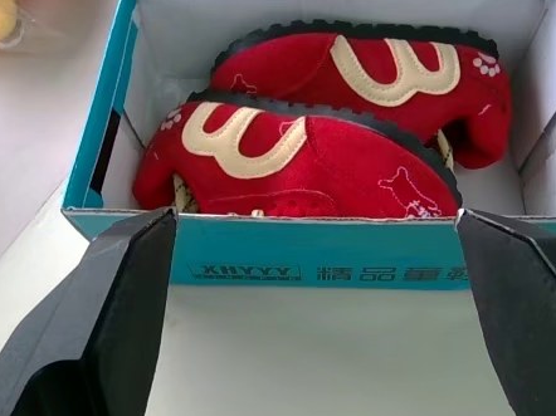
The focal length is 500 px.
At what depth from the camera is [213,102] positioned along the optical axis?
0.784 feet

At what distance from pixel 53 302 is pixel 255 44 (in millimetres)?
203

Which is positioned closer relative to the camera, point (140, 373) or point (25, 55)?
point (140, 373)

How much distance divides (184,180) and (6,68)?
0.656 feet

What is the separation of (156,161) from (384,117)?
10.8cm

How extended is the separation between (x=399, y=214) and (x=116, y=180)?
0.125 meters

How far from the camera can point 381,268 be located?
21.7 centimetres

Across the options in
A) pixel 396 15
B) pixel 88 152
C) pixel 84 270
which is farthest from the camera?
pixel 396 15

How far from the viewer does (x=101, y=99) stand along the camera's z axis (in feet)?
0.701

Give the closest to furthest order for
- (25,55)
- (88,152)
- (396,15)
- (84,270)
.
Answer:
(84,270)
(88,152)
(396,15)
(25,55)

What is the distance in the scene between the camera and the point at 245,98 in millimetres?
236

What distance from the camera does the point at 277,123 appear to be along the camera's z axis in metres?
0.218

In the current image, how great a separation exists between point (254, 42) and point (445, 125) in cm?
10.2

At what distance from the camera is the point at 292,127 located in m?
0.214

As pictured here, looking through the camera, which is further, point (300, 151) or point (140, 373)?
point (300, 151)

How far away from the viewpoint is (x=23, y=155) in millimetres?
307

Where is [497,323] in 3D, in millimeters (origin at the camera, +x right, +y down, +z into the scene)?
(39, 20, 87)

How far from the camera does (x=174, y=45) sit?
0.884ft

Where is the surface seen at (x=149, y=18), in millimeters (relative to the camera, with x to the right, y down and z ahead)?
(-67, -99, 255)

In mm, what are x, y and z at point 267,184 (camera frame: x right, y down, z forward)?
(-4, -10, 212)

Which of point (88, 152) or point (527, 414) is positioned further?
point (88, 152)

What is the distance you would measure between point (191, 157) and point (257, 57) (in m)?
0.062

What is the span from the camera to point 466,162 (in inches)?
9.81
